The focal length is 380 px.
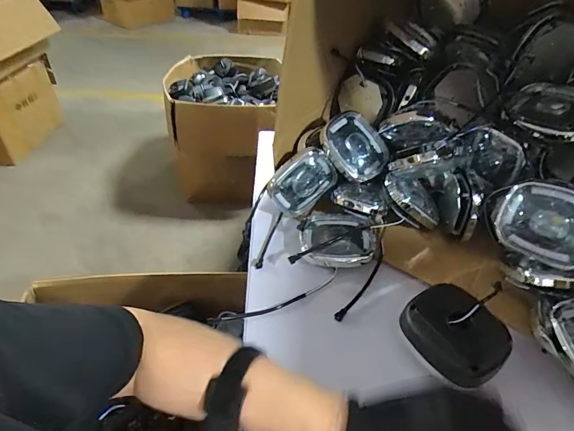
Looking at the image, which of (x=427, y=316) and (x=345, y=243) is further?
(x=345, y=243)

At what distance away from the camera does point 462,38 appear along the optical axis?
1.922 ft

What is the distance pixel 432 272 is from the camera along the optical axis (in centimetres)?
57.7

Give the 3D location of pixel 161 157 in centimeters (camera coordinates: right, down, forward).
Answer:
(-59.6, -27.6, 180.1)

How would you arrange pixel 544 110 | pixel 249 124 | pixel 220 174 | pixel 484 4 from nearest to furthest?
pixel 544 110 → pixel 484 4 → pixel 249 124 → pixel 220 174

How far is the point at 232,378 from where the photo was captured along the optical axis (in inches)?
13.39

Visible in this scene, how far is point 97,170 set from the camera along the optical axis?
1914 mm

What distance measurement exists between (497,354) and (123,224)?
5.324ft

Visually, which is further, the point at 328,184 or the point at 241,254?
the point at 241,254

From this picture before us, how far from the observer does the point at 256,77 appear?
1715mm

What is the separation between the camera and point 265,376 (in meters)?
0.341

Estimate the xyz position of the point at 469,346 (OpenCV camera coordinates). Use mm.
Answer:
(209, 150, 433)

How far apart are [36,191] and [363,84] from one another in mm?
1731

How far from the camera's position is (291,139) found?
650 millimetres

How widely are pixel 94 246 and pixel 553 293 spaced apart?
171.1cm

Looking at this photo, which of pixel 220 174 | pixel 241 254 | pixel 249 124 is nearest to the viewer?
pixel 241 254

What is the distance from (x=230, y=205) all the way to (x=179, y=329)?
1.439 meters

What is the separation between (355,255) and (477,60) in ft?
1.190

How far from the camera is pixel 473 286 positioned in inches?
22.12

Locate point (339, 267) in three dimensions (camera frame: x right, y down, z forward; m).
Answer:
(0.078, 0.077, 0.561)

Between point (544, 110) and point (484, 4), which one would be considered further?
point (484, 4)

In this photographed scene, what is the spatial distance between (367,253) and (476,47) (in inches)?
14.28

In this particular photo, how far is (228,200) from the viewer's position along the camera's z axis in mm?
1771
